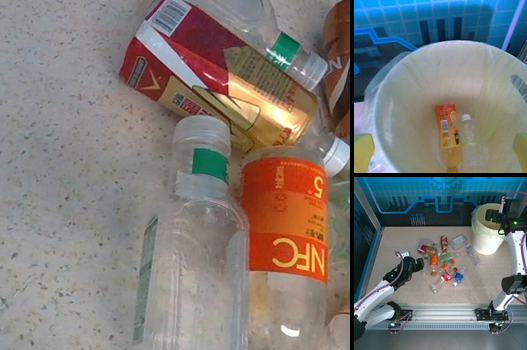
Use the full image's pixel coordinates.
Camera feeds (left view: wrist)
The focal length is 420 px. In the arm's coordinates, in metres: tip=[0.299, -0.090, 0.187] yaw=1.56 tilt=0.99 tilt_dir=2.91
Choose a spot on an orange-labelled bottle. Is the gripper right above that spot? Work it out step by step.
Orange-labelled bottle: pixel (283, 264)
Where the gripper would land: (69, 345)
Offset right in the image ≈ 0.113 m
Offset up in the image ≈ 0.044 m
Image right, in the arm's axes = (cos(yaw), sin(yaw)) = (cos(1.56), sin(1.56)) = (0.011, 1.000)
Image up, in the arm's axes = (-sin(yaw), cos(yaw)) = (-1.000, 0.011)
Move = offset right · image right + offset up · image up = 0.113 · (0.011, 1.000) + 0.044 · (-1.000, 0.011) = (-0.043, 0.113) m
Target = tip + move = (0.299, -0.090) + (-0.043, 0.113) = (0.256, 0.023) m
Distance to move = √((-0.043)² + 0.113²) = 0.121 m
Lined up (within 0.02 m)? 0.121 ≥ 0.02, so no
